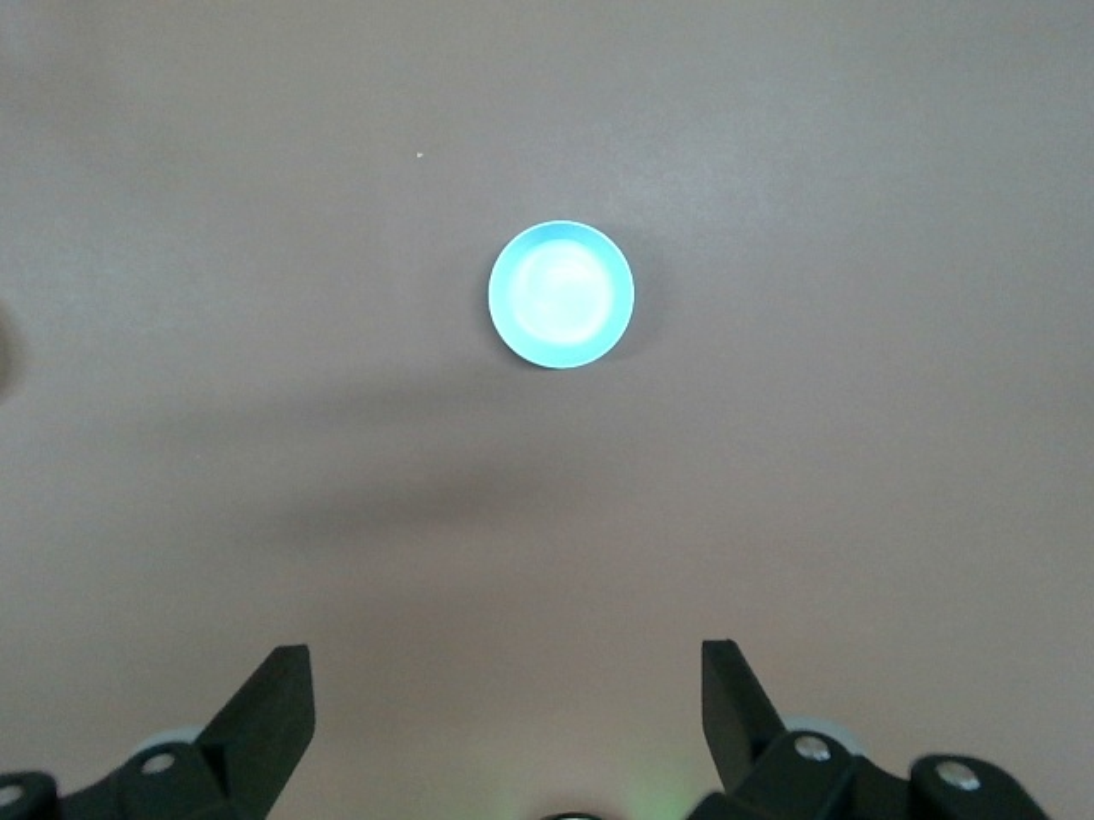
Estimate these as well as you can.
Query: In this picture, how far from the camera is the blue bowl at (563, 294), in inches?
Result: 23.0
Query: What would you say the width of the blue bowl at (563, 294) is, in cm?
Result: 12.6
